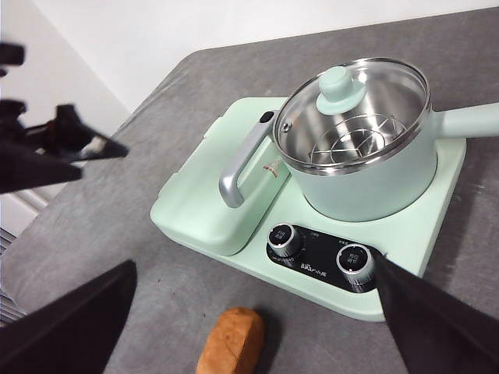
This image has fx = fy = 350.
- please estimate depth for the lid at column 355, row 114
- About 0.355 m.
